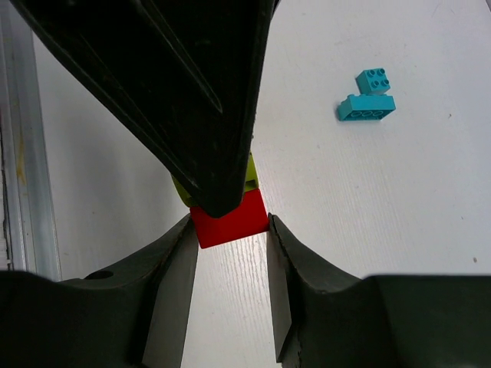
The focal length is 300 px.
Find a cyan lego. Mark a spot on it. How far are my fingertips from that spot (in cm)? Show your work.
Where the fingertips would meet: pixel (232, 222), depth ≈ 14.9 cm
Cyan lego: pixel (357, 107), depth ≈ 36.7 cm
Forward = object depth − fingertip depth = 36.7 − 14.9 = 21.8 cm
Right of the fingertips ≈ 14.3 cm
Down from the fingertips ≈ -11.6 cm
Total distance = √(forward² + right² + down²) = √(21.8² + 14.3² + (-11.6)²) = 28.5 cm
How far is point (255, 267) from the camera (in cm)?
32.7
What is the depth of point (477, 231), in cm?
40.0
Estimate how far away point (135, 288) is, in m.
0.064
